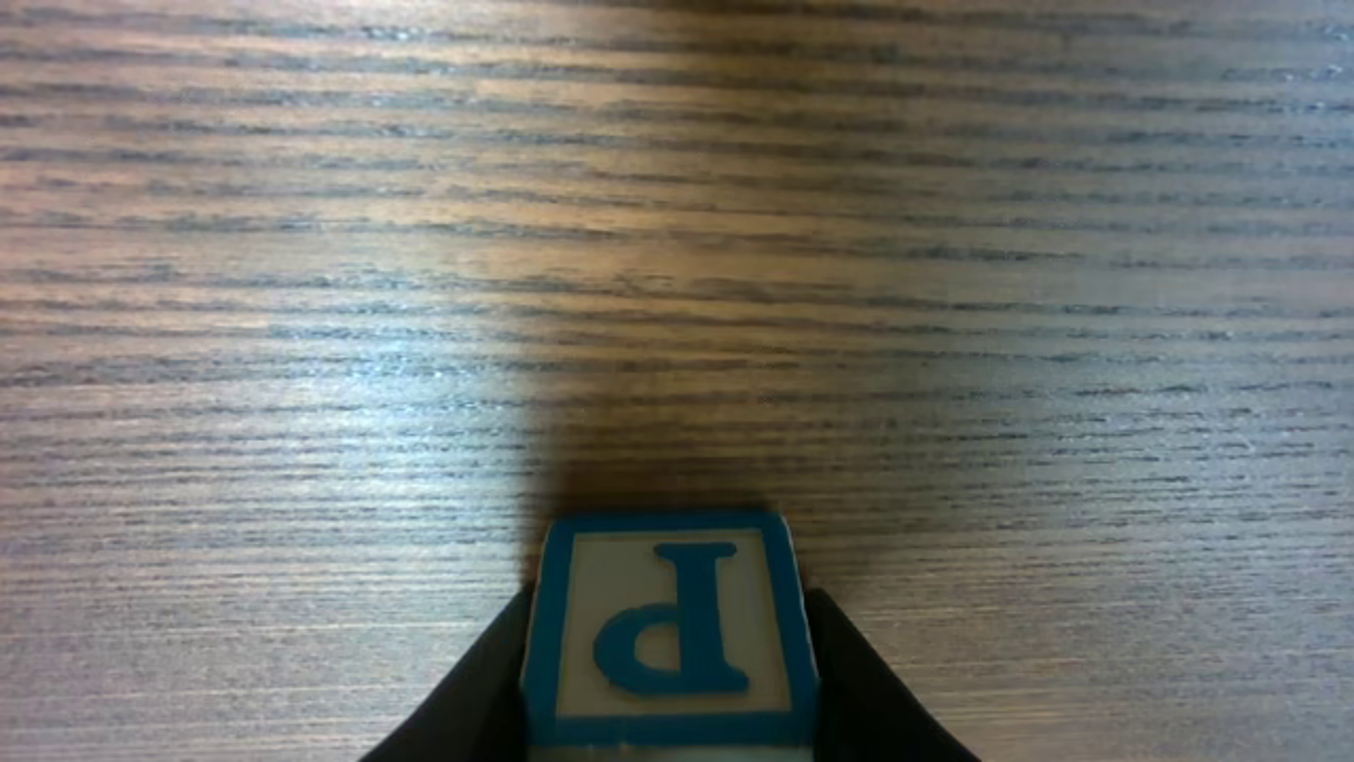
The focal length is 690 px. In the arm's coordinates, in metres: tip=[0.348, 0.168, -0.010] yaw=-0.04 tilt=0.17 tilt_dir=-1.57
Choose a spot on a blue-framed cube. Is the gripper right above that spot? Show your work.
Blue-framed cube: pixel (669, 655)
Spot straight below the gripper: (671, 602)
Gap right in the image ≈ -0.001 m
Gap up in the image ≈ 0.018 m (measured parallel to the ground, though from here the point appears below the landing spot)
Image right, in the arm's axes = (cos(yaw), sin(yaw)) = (cos(-0.04), sin(-0.04)) = (0.999, -0.040)
Image up, in the arm's axes = (-sin(yaw), cos(yaw)) = (0.040, 0.999)
Move = gap right × image right + gap up × image up = -0.001 × (0.999, -0.040) + 0.018 × (0.040, 0.999) = (0.000, 0.018) m
Target = tip + move = (0.348, 0.168) + (0.000, 0.018) = (0.348, 0.186) m
Length of the move = √(0.000² + 0.018²) = 0.018 m
Lined up (within 0.02 m)? 0.018 < 0.02, so yes
